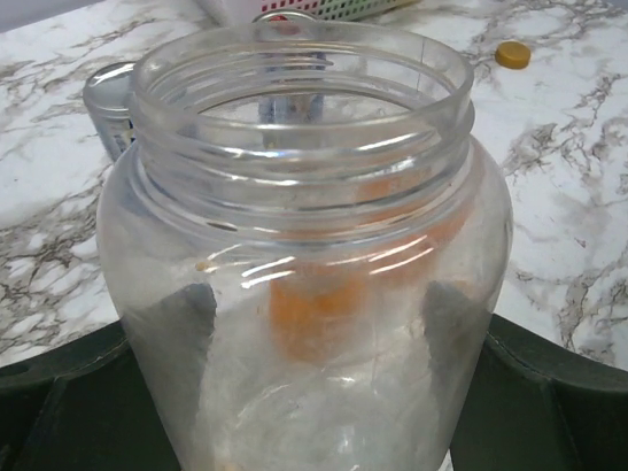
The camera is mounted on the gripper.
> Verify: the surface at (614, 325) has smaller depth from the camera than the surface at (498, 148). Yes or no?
yes
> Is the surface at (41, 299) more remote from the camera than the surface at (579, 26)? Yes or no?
no
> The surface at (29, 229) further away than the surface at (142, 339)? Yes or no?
yes
